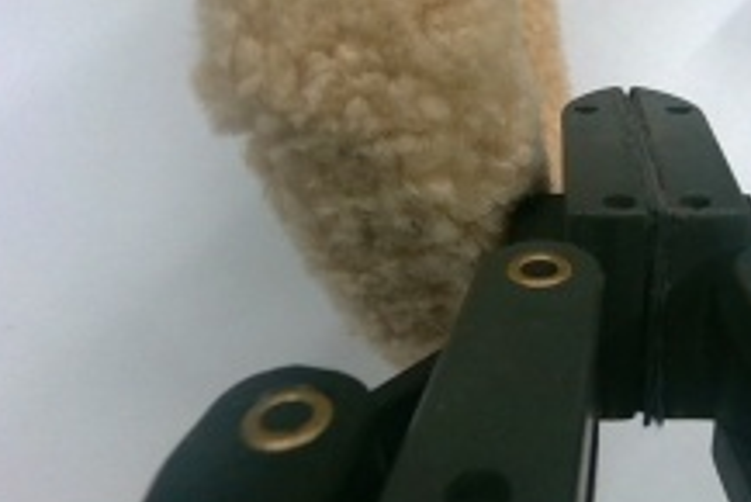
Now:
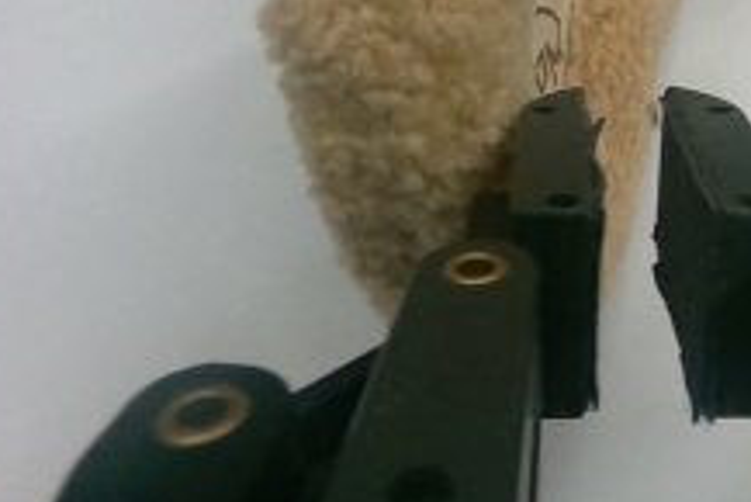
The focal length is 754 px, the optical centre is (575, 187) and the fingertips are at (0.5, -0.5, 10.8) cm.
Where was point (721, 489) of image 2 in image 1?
[661, 490]
